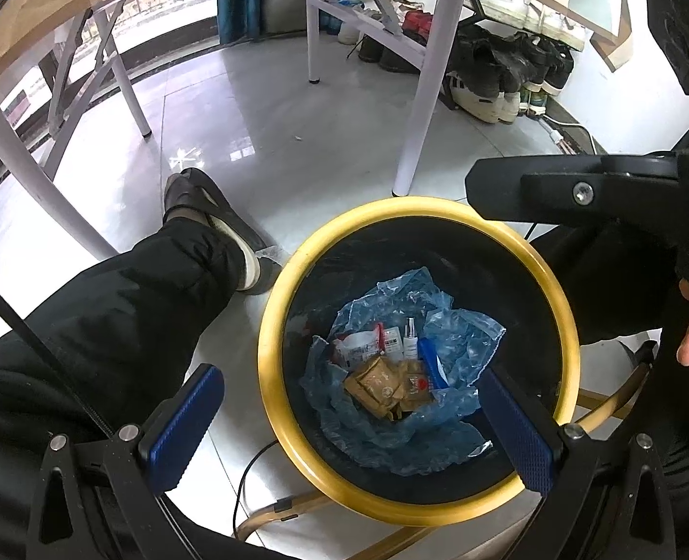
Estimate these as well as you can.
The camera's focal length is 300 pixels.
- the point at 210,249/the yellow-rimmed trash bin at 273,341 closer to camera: The yellow-rimmed trash bin at 273,341.
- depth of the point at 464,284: 289 millimetres.
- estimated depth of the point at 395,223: 233 millimetres.
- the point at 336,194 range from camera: 538 millimetres.
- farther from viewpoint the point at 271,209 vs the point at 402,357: The point at 271,209.
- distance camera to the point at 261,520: 296 millimetres.
